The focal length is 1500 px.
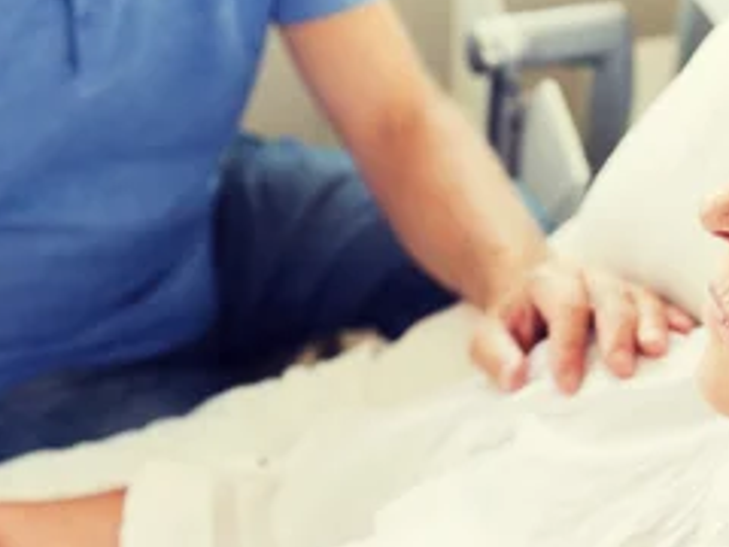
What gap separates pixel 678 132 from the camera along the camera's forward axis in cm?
103

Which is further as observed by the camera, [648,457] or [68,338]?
[68,338]

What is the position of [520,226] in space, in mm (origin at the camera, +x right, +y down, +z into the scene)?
(131, -39, 1249)

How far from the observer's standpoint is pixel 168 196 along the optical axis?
1334 millimetres

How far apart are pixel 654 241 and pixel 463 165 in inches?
10.5

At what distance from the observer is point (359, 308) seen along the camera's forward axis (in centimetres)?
152

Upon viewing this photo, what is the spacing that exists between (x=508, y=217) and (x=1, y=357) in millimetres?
477

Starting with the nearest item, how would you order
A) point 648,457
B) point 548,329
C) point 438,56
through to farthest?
point 648,457 < point 548,329 < point 438,56

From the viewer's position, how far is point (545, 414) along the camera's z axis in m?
1.01

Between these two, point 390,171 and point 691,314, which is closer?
point 691,314

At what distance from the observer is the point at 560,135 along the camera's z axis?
1.44m

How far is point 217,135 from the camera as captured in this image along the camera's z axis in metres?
1.34

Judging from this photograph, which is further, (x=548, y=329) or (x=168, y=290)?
(x=168, y=290)

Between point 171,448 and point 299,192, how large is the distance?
40 cm

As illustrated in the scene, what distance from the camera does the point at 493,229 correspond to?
1.25 meters

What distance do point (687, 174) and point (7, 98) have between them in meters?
0.53

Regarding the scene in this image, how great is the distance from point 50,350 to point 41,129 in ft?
0.84

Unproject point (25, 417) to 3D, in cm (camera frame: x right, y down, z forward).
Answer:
(-30, 13, 136)

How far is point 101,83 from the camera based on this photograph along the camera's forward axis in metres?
1.21

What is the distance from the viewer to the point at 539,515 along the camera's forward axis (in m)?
0.92

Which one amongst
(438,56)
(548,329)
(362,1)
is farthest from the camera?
(438,56)

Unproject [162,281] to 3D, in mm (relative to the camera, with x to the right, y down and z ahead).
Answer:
(-188, 7, 1422)

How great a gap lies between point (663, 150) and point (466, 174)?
274mm
